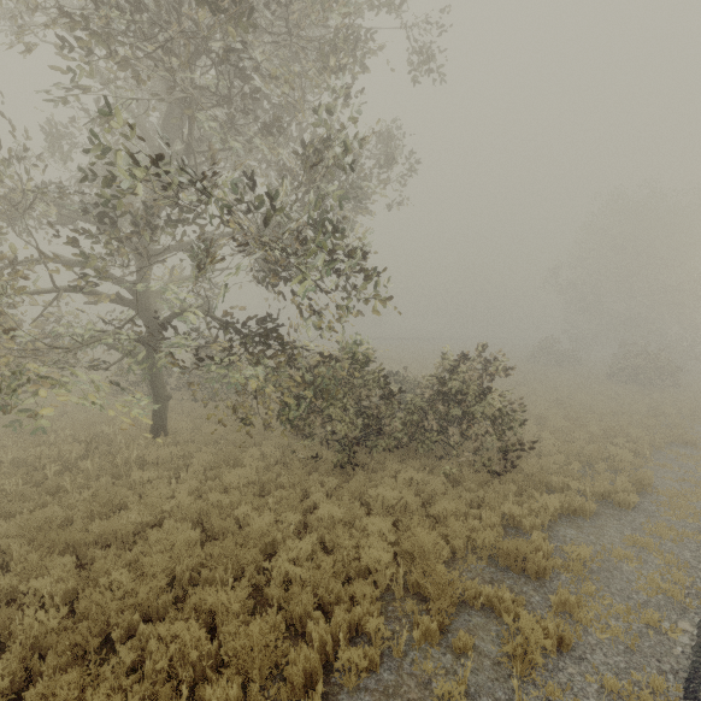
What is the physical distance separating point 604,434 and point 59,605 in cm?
1698

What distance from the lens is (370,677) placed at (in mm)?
4882

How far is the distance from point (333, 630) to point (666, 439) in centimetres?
1625

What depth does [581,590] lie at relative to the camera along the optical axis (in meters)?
6.67

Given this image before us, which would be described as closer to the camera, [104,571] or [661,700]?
[661,700]

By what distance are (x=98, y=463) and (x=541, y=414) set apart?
57.6ft

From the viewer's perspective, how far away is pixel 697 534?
876 centimetres

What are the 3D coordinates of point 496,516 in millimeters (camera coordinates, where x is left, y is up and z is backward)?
(-3208, -3653, -8561)

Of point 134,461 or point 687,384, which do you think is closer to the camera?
point 134,461

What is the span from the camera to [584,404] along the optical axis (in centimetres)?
2080

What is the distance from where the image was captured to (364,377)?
1175 centimetres

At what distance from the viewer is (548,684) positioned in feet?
15.9

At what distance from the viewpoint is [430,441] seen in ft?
37.9

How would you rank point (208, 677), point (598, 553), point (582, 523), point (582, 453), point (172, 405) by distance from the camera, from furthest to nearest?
point (172, 405), point (582, 453), point (582, 523), point (598, 553), point (208, 677)

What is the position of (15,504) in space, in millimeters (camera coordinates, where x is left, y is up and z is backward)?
(6811, -3124, -7698)

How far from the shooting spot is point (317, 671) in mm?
4700

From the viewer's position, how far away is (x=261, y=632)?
4.93m

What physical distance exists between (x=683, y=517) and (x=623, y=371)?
2308cm

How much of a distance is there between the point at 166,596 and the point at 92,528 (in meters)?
2.66

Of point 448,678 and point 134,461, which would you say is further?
point 134,461

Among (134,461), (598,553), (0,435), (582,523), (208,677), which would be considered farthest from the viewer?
(0,435)
